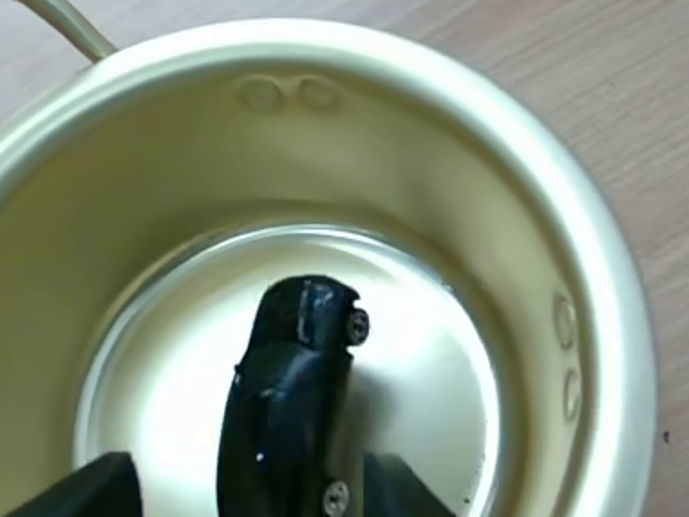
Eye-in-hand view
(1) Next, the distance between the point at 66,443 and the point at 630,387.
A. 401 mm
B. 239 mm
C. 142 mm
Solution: C. 142 mm
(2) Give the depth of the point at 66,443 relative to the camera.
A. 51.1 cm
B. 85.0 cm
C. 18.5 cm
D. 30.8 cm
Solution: C. 18.5 cm
